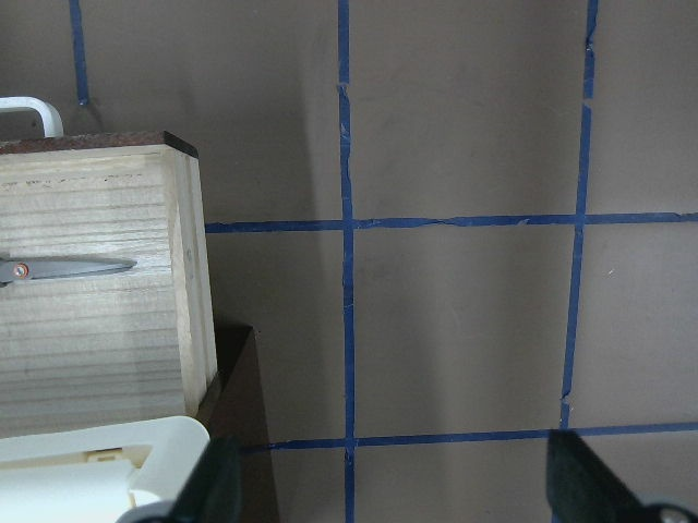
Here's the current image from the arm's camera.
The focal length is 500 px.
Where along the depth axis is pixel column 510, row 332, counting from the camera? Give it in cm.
The depth is 53.7 cm.
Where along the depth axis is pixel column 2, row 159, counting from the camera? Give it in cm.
The depth is 32.0 cm.
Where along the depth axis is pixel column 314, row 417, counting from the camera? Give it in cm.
The depth is 54.3 cm.
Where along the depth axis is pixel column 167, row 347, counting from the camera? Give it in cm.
The depth is 39.3 cm.
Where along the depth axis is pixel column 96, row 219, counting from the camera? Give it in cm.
The depth is 38.3 cm.
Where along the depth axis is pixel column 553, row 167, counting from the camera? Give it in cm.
The depth is 50.6 cm.
